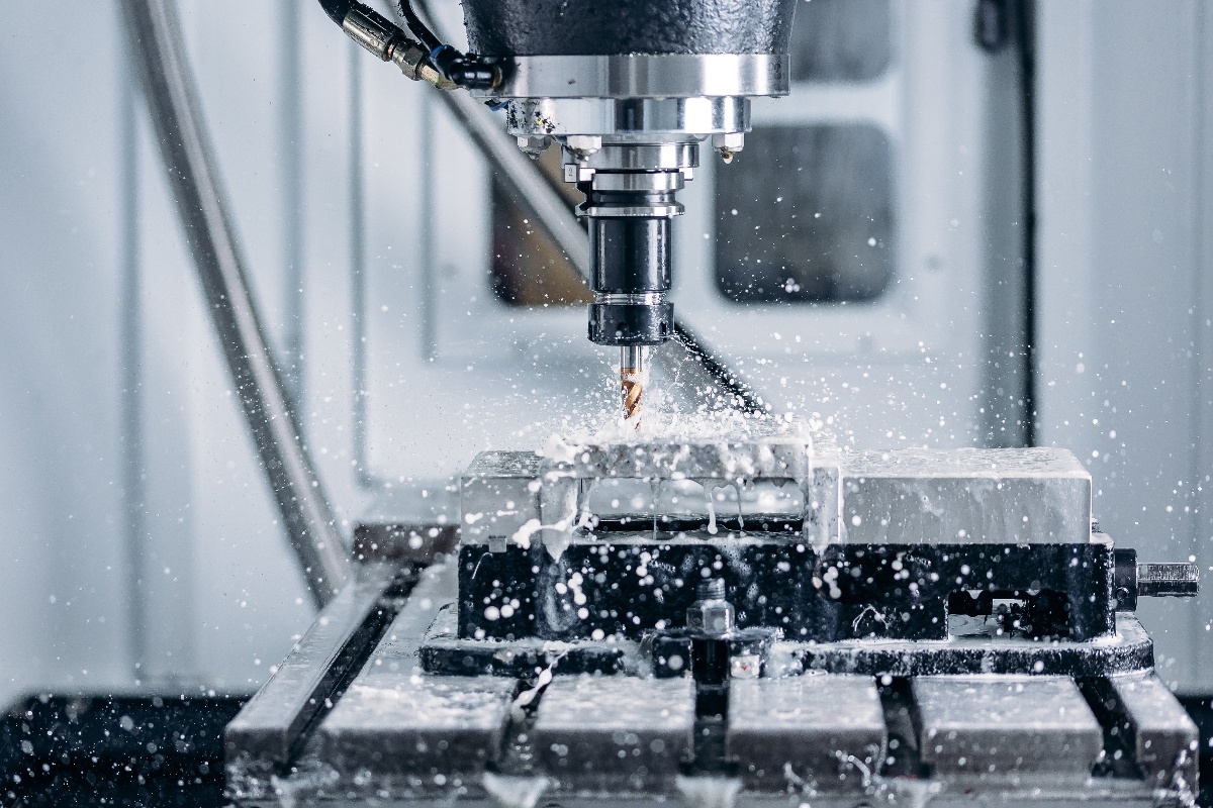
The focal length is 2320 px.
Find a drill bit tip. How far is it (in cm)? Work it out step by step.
Pixel: (632, 382)
Edges: (631, 347), (637, 427)
Size in the image = √((637 - 631)² + (427 - 347)²) = 80 px
Physical size ≈ 5.1 cm
Depth = focal length · physical size / size in the image = 2320 · 5.1 / 80 = 147.9 cm
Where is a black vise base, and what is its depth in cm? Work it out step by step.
Pixel: (787, 588)
Edges: (462, 588), (1108, 588)
Size in the image = 1108 - 462 = 646 px
Physical size ≈ 40.0 cm
Depth = focal length · physical size / size in the image = 2320 · 40.0 / 646 = 143.7 cm
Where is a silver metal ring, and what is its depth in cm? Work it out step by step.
Pixel: (644, 75)
Edges: (481, 92), (789, 73)
Size in the image = √((789 - 481)² + (92 - 73)²) = 309 px
Physical size ≈ 18.7 cm
Depth = focal length · physical size / size in the image = 2320 · 18.7 / 309 = 140.4 cm
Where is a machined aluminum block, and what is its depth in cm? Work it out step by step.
Pixel: (964, 497)
Edges: (841, 494), (1088, 497)
Size in the image = √((1088 - 841)² + (497 - 494)²) = 247 px
Physical size ≈ 15.2 cm
Depth = focal length · physical size / size in the image = 2320 · 15.2 / 247 = 142.8 cm
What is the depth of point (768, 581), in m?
1.444
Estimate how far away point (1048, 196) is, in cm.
196.7
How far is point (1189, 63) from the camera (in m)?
1.931
